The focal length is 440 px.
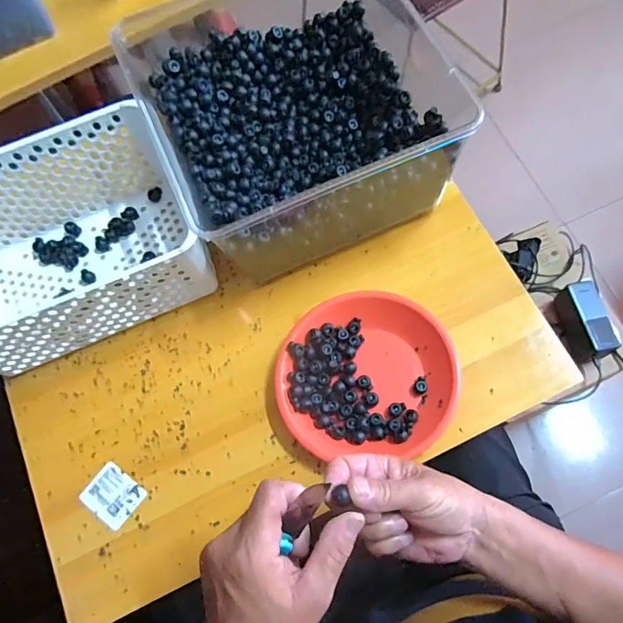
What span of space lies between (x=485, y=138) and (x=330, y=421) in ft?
3.194

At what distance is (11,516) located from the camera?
58.2cm

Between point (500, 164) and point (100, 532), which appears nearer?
point (100, 532)

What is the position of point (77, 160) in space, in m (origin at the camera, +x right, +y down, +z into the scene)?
(-0.262, -0.165, 0.583)

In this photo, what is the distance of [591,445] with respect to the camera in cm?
83.5

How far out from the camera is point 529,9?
59.52 inches

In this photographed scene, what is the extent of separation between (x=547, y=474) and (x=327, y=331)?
69.2 centimetres

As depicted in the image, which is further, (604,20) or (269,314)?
(604,20)

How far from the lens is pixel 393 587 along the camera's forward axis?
41.9 cm

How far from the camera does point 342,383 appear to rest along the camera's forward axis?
18.82 inches

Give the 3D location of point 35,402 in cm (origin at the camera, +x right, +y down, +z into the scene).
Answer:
(-31.4, 11.1, 54.9)

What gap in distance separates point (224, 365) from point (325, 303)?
0.454 feet

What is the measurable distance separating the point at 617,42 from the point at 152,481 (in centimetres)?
178.3

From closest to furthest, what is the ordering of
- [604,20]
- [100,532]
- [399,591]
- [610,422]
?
[399,591], [100,532], [610,422], [604,20]

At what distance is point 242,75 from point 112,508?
20.27 inches

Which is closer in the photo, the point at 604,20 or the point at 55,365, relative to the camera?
the point at 55,365

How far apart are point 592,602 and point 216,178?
544 millimetres

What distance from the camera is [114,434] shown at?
1.691ft

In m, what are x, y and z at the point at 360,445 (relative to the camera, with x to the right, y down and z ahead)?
(0.053, 0.143, 0.451)

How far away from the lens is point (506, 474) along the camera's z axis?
18.94 inches

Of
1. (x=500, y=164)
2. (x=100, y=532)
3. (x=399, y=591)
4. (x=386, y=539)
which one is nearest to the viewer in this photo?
(x=386, y=539)

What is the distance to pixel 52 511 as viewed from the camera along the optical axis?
0.489m

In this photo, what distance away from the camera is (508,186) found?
114.5 centimetres
